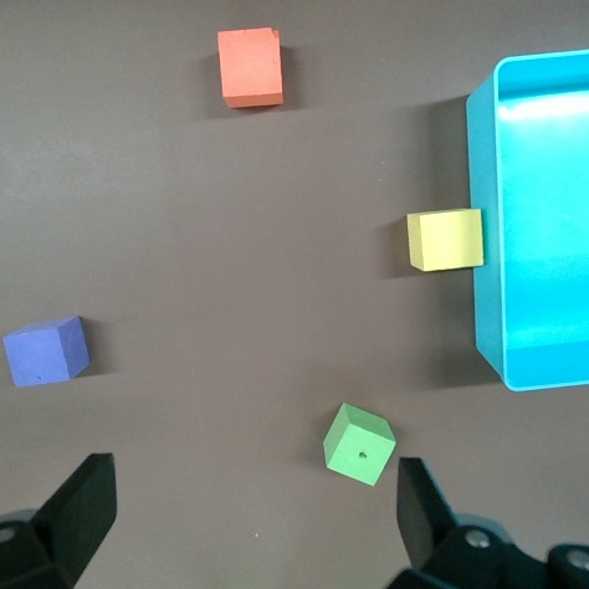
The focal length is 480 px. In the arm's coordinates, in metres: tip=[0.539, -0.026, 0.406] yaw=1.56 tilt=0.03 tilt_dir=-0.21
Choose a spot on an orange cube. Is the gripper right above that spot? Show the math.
Orange cube: at (249, 54)
Going straight down, the gripper lands at: (282, 291)
Gap right in the picture ~ -0.027 m
Gap up in the picture ~ 0.246 m
Picture right, in the arm's axes = (cos(yaw), sin(yaw)) = (cos(1.56), sin(1.56)) = (0.011, 1.000)
Picture up, in the arm's axes = (-sin(yaw), cos(yaw)) = (-1.000, 0.011)
Move = gap right * picture right + gap up * picture up = -0.027 * (0.011, 1.000) + 0.246 * (-1.000, 0.011) = (-0.246, -0.024) m
New position = tip + move = (0.539, -0.026) + (-0.246, -0.024) = (0.293, -0.050) m
Distance to move = sqrt((-0.246)**2 + (-0.024)**2) = 0.247 m
Lined up (within 0.02 m)? 0.247 >= 0.02, so no
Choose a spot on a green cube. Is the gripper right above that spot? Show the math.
Green cube: at (359, 440)
Going straight down, the gripper lands at: (282, 291)
Gap right in the picture ~ 0.086 m
Gap up in the picture ~ -0.163 m
Picture right, in the arm's axes = (cos(yaw), sin(yaw)) = (cos(1.56), sin(1.56)) = (0.011, 1.000)
Picture up, in the arm's axes = (-sin(yaw), cos(yaw)) = (-1.000, 0.011)
Move = gap right * picture right + gap up * picture up = 0.086 * (0.011, 1.000) + (-0.163) * (-1.000, 0.011) = (0.164, 0.084) m
New position = tip + move = (0.539, -0.026) + (0.164, 0.084) = (0.703, 0.058) m
Distance to move = sqrt(0.164**2 + 0.084**2) = 0.184 m
Lined up (within 0.02 m)? 0.184 >= 0.02, so no
